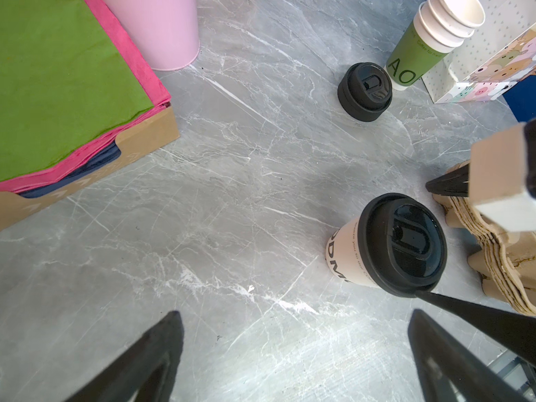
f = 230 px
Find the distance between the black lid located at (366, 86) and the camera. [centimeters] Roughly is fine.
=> Roughly 37 cm
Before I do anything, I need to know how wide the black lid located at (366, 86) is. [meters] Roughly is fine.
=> Roughly 0.09 m
